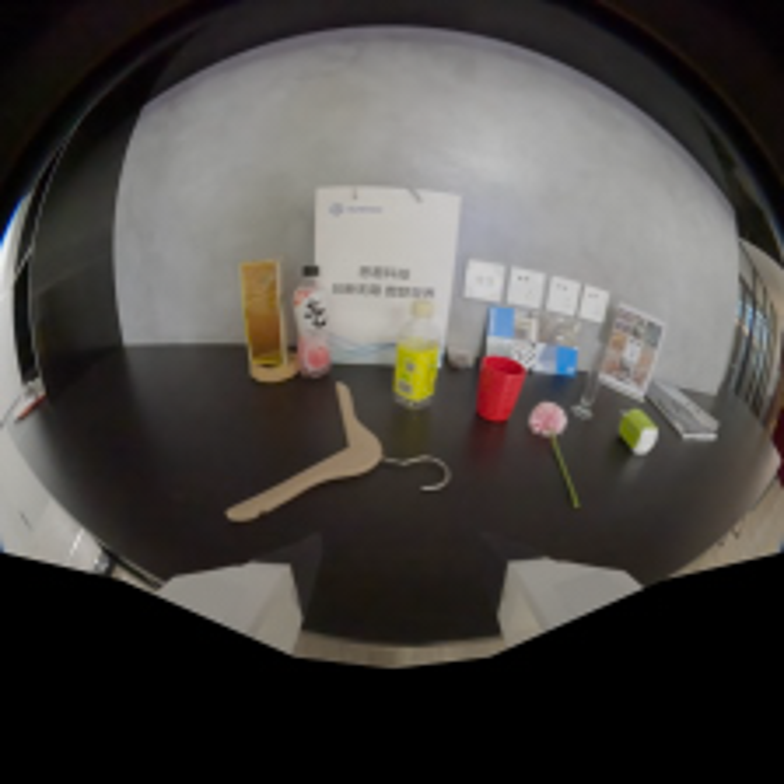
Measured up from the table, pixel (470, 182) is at 40.3 centimeters.
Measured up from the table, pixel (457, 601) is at 0.0 centimeters.
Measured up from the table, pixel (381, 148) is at 46.5 centimeters.
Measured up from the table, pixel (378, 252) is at 23.0 centimeters.
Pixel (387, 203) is 32.2 centimeters above the table.
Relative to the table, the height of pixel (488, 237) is 28.3 centimeters.
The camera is 27.0 centimeters above the table.
